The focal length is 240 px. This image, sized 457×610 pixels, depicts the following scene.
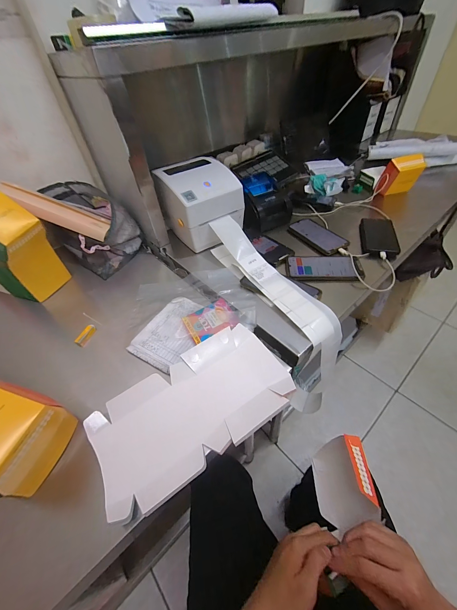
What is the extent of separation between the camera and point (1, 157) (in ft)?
2.026

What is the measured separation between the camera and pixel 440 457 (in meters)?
0.945

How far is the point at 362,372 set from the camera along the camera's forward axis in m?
1.261

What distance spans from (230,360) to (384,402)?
1.055m

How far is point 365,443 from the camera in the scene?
1.010 m

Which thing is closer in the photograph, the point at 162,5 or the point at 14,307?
the point at 162,5

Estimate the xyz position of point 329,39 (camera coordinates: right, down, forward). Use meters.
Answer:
(0.481, -1.266, 1.155)

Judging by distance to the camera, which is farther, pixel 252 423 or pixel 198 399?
pixel 198 399

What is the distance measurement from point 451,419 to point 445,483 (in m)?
0.270

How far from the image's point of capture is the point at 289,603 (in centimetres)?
25.3

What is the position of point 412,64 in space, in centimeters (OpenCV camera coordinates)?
(85.4, -111.3, 112.3)

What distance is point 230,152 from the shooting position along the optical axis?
3.380ft

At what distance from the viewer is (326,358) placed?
1167 mm

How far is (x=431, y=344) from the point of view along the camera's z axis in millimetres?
1295

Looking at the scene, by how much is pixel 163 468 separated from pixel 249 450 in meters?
0.662

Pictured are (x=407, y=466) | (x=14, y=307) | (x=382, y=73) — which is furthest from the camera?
(x=382, y=73)

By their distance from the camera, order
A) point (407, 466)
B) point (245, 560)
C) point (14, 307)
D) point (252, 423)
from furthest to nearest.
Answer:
point (407, 466) → point (14, 307) → point (245, 560) → point (252, 423)

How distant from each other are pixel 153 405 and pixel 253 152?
1082 mm

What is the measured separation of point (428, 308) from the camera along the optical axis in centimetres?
142.4

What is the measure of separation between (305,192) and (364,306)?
2.108 feet

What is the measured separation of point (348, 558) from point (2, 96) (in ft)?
3.498

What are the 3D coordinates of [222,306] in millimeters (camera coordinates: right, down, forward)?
(-14, 4, 538)

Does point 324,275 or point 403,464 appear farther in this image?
point 403,464
